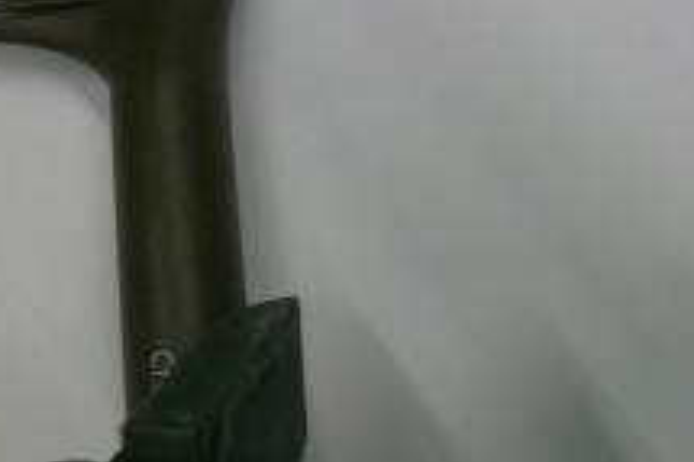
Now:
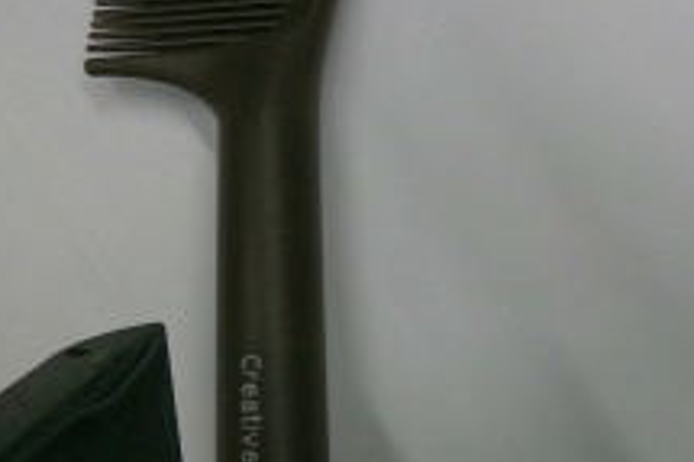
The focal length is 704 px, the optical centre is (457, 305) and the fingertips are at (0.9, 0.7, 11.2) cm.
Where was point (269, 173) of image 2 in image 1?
[170, 143]
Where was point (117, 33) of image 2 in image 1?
out of view
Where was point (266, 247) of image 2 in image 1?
[171, 227]
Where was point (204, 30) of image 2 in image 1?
out of view
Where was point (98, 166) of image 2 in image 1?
out of view
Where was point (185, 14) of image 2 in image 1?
out of view
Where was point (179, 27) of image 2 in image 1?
out of view
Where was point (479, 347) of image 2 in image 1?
[413, 330]
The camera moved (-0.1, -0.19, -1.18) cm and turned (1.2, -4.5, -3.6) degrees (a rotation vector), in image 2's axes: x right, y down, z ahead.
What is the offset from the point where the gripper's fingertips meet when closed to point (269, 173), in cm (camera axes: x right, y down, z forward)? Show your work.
In image 1: (170, 143)
Lens distortion: small
With the camera's turn undone = (170, 143) rotated by (-1.2, 4.5, 3.6) degrees = (244, 147)
Parallax in y = 147 - 173 = -26 px
Pixels from centre = 147 - 305 = -158 px
Depth = (focal length · move down - pixels from centre · move ahead) / parallax = (704 · (-0.19) - (-158) · (-1.18)) / (-26) = (-133.76 - 186.44) / (-26) = -320.2 / (-26) = 12.3 cm
Right of the camera = (x - centre x) · depth / focal length = (269 - 457) · 12.3 / 704 = -3.3 cm
Down from the camera = (y - centre y) · depth / focal length = (173 - 305) · 12.3 / 704 = -2.3 cm
From the fingertips = (right, down, depth) - fingertips = (-3.3, -2.3, 12.3) - (0.9, 0.7, 11.2) = (-4.2, -3.0, 1.1) cm
If I closed now, would that point be between the fingertips? no
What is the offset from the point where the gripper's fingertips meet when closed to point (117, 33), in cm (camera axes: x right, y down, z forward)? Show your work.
In image 1: out of view, so can't triangulate
Depth by eye ≈ 13.7 cm
Right of the camera = (x - centre x) · depth / focal length = (117 - 457) · 13.7 / 704 = -6.6 cm
Down from the camera = (y - centre y) · depth / focal length = (33 - 305) · 13.7 / 704 = -5.3 cm
From the fingertips = (right, down, depth) - fingertips = (-6.6, -5.3, 13.7) - (0.9, 0.7, 11.2) = (-7.5, -6.0, 2.5) cm
If I closed now, would that point be between the fingertips? no
